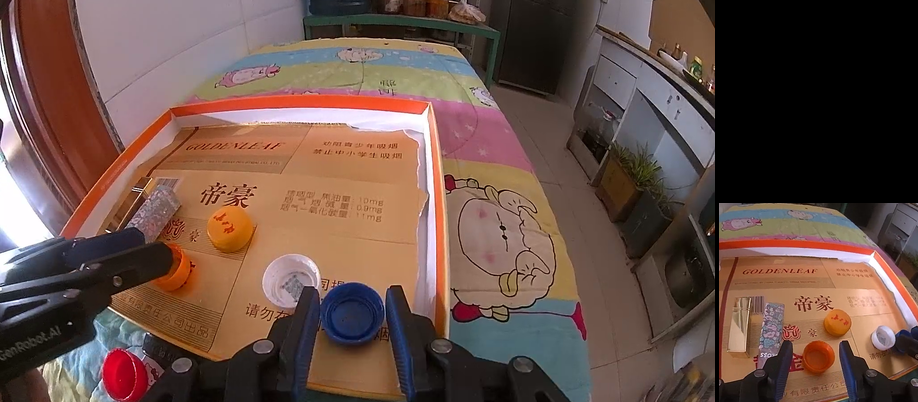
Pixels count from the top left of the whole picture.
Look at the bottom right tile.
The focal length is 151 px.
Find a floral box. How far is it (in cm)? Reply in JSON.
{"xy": [771, 327], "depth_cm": 13.1}
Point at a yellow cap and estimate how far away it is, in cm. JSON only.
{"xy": [837, 322], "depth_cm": 16.1}
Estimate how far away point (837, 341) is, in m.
0.162
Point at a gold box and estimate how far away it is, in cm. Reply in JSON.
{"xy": [739, 326], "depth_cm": 12.6}
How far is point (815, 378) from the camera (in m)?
0.131
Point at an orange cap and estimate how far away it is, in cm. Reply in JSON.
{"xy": [818, 356], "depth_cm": 14.0}
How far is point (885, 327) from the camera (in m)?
0.172
